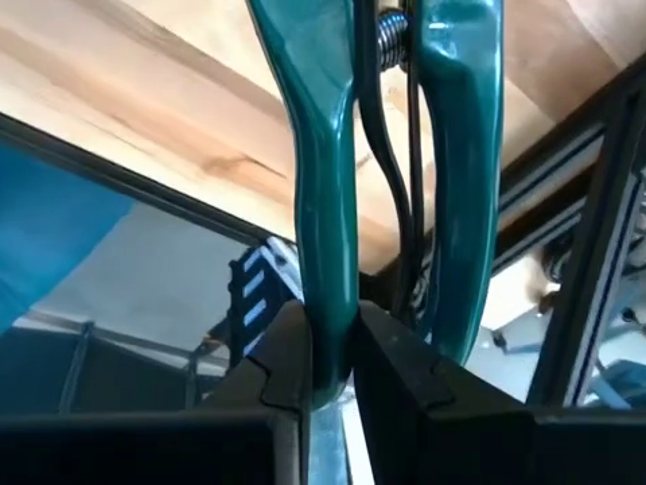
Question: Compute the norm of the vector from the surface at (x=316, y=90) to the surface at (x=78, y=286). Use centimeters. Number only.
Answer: 174.2

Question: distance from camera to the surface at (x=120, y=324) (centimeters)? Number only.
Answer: 176.0

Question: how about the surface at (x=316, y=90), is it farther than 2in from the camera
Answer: Yep.

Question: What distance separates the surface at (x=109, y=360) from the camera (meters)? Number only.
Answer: 1.779

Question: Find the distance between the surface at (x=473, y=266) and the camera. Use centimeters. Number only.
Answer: 10.6

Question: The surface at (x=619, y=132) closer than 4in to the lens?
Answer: Nope.

